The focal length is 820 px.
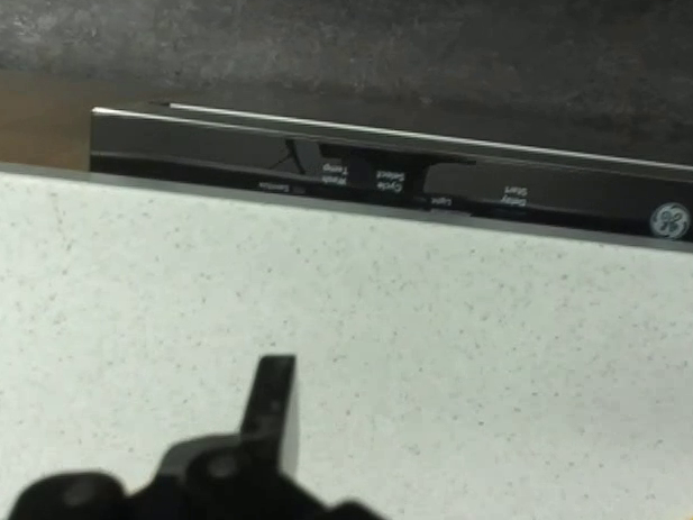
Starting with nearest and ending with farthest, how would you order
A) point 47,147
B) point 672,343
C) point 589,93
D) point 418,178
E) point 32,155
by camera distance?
1. point 672,343
2. point 418,178
3. point 32,155
4. point 47,147
5. point 589,93

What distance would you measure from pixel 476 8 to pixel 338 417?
3.033ft

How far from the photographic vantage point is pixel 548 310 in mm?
397

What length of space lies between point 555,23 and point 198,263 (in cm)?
95.3

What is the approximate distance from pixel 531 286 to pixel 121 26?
1.009 m

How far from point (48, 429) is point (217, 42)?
911 millimetres

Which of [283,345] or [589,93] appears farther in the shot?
[589,93]

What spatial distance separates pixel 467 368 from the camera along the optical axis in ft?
1.331

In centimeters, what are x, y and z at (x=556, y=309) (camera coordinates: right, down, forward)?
(10.1, 2.4, 39.7)

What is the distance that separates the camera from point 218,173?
455mm

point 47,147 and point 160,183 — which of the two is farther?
point 47,147

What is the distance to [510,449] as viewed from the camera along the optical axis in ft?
1.365

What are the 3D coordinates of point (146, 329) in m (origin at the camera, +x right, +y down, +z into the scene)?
(-0.098, 0.034, 0.406)

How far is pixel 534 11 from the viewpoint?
3.937ft

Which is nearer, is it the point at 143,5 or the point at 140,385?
the point at 140,385

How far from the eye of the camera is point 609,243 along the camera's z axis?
1.288 feet

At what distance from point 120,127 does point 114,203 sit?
0.254 ft

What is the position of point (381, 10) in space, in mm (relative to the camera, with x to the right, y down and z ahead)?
(51, -363, 1210)

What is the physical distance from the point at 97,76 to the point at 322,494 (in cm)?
99.1

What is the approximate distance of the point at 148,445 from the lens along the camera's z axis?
42.2cm

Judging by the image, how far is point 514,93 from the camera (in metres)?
1.228

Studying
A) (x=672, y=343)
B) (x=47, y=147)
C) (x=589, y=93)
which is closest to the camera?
(x=672, y=343)

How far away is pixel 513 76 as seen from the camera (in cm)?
122.3
